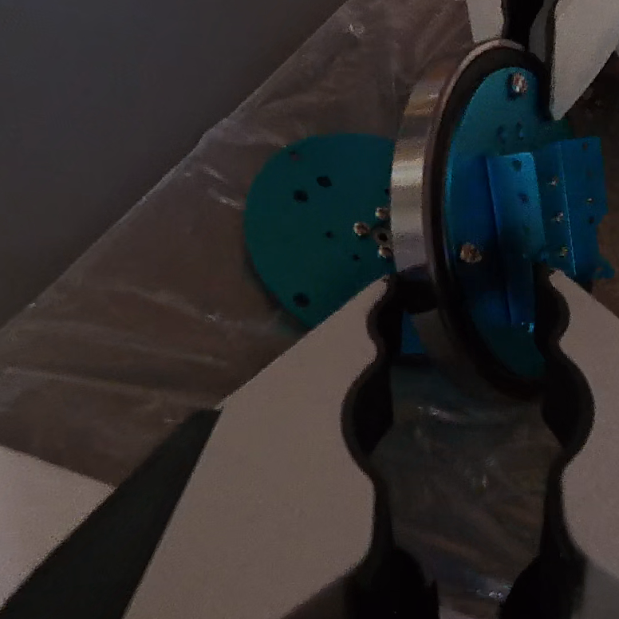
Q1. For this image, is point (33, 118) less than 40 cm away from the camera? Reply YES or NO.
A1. YES

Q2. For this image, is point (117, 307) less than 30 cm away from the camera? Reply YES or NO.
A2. YES

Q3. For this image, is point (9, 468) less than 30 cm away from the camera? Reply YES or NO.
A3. YES

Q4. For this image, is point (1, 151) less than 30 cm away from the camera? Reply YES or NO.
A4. YES

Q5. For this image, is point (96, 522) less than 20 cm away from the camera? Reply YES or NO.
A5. YES

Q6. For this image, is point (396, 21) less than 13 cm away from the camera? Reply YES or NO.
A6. NO

